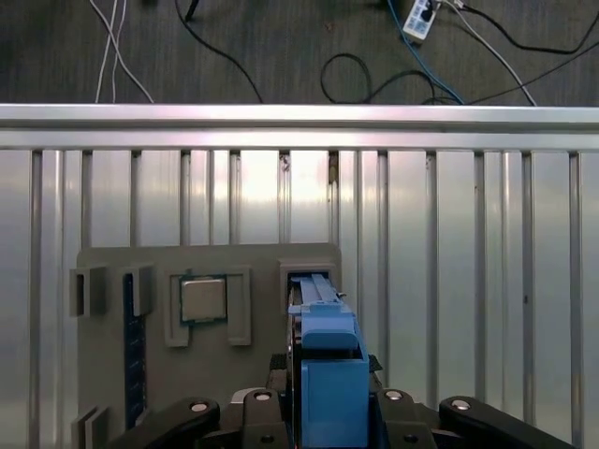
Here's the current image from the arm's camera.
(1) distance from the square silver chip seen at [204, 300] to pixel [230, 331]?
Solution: Looks like 3.1 centimetres.
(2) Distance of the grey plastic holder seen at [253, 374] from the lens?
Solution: 28.8 centimetres.
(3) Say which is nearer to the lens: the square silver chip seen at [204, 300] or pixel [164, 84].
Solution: Closer: the square silver chip seen at [204, 300]
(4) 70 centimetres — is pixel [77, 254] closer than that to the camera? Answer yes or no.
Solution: yes
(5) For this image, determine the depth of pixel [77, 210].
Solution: Depth: 30.0 centimetres.
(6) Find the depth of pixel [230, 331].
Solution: I'd estimate 28.2 centimetres.
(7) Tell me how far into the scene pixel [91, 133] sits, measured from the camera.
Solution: Its depth is about 30.0 centimetres.
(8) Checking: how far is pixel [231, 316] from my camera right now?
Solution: Close to 28.3 centimetres.
